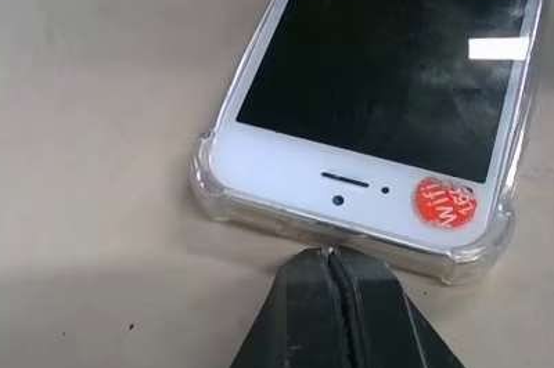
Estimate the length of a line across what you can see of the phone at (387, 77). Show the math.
True span ≈ 6.0 cm
Endpoints: (244, 55), (532, 101)
Span in the image = √((532 − 244)² + (101 − 55)²) = 292 px
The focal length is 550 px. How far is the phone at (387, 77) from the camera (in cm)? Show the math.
Depth = focal length × true span ÷ span in the image = 550 × 6.0 ÷ 292 = 11.3 cm
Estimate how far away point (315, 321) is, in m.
0.071
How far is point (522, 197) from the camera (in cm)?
11.0
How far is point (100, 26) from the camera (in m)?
0.132
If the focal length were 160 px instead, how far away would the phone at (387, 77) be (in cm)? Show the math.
Depth = focal length × true span ÷ span in the image = 160 × 6.0 ÷ 292 = 3.3 cm
